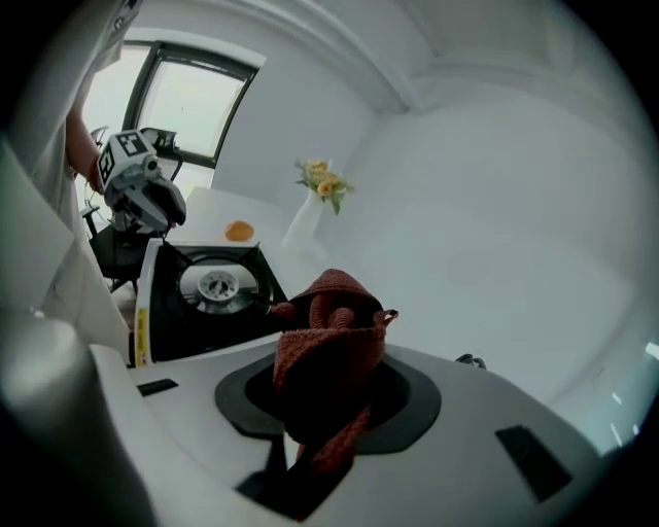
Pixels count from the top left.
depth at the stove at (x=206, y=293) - 20.1 centimetres
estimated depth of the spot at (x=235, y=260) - 28.2 centimetres
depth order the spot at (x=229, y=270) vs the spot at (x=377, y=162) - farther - the spot at (x=377, y=162)
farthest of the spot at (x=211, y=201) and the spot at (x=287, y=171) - the spot at (x=287, y=171)
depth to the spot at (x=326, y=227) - 147.0 centimetres
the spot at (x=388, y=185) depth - 101.5 centimetres
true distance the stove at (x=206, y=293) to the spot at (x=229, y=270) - 7.0 centimetres
